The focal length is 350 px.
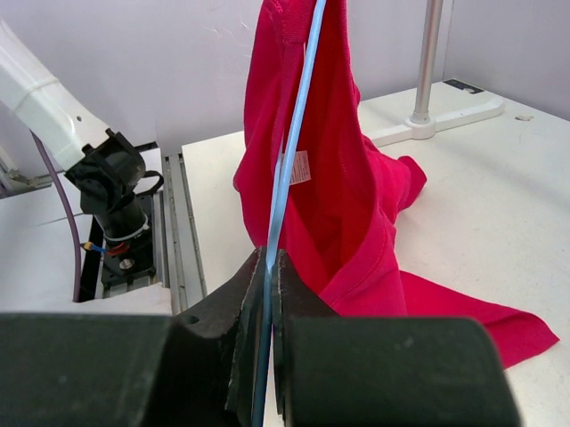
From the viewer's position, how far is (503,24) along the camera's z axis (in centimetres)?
71.9

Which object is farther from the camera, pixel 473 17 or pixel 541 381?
pixel 473 17

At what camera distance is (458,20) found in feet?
2.664

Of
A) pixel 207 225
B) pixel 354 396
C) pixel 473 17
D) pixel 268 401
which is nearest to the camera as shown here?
pixel 354 396

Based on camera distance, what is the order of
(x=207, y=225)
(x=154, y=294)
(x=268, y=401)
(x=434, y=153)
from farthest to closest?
1. (x=434, y=153)
2. (x=207, y=225)
3. (x=154, y=294)
4. (x=268, y=401)

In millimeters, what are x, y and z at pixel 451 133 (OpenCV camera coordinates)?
(318, -162, 660)

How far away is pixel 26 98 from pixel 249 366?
0.462 meters

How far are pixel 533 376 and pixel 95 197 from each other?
1.664ft

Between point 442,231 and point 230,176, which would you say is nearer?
point 442,231

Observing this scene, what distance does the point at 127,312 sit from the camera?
41.3 cm

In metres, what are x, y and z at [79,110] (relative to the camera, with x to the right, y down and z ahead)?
(-0.253, -0.133, 0.424)

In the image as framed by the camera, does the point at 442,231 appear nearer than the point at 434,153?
Yes

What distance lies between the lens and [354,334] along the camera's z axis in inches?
1.30

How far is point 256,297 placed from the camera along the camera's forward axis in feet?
0.313

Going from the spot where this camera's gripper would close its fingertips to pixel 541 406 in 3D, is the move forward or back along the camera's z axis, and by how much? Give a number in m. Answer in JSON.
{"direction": "forward", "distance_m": 0.132}

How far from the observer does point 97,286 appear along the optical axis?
45.9 centimetres

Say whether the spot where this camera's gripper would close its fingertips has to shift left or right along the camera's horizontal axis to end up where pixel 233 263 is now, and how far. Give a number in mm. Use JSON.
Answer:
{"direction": "left", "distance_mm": 61}

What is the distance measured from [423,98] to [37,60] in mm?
584

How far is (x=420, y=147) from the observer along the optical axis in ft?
2.078

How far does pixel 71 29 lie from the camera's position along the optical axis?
0.620 metres

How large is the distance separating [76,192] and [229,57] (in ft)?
1.345

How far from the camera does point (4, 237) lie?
580 millimetres

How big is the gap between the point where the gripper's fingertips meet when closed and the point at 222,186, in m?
0.483

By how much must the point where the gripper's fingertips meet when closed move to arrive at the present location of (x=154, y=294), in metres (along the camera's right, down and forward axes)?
(-0.155, 0.078, 0.280)

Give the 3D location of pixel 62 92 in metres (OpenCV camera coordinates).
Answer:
(-0.266, -0.151, 0.413)

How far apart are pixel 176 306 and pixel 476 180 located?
47.2 cm

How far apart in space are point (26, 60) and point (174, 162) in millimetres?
356
